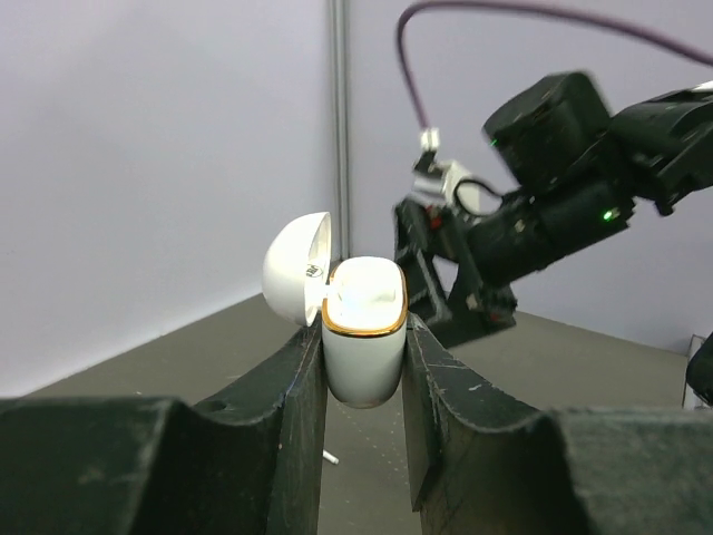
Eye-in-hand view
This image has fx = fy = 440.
- Which of these is closer to the viewer: the spot at x=611, y=389 or the spot at x=560, y=340?
- The spot at x=611, y=389.
- Which of these is closer to the viewer: the spot at x=277, y=281 or the spot at x=580, y=93?
- The spot at x=277, y=281.
- Which of these is closer to the viewer: the spot at x=520, y=394 or the spot at x=160, y=245?
- The spot at x=520, y=394.
- What's the camera's distance to the spot at x=373, y=421 (millimeters)?
- About 531 mm.
- Length of the straight line joining the spot at x=373, y=421 and the spot at x=560, y=340 (millimeters)?
- About 359 mm.
- need distance the spot at x=160, y=245 to the spot at x=580, y=93
Answer in millimeters.
- About 665 mm.
